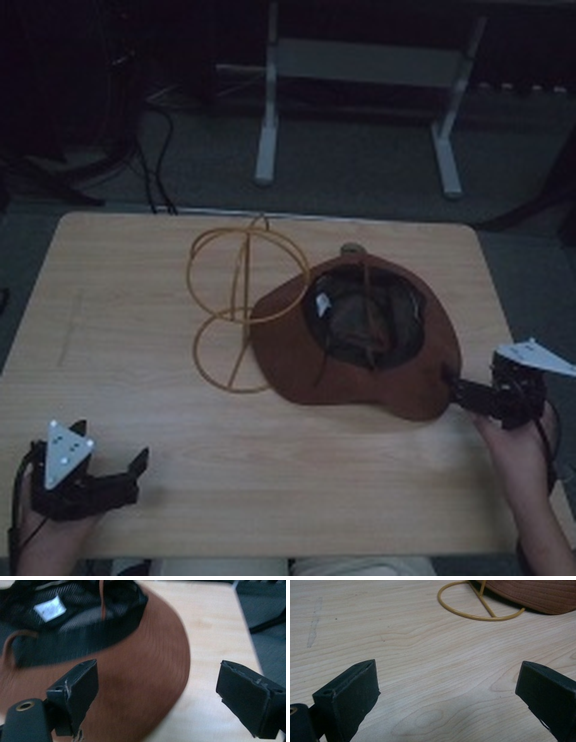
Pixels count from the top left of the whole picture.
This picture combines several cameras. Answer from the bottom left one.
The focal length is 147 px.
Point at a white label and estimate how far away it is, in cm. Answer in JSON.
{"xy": [50, 608], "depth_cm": 25.0}
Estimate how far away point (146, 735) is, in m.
0.156
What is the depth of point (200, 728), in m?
0.159
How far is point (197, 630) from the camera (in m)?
0.264
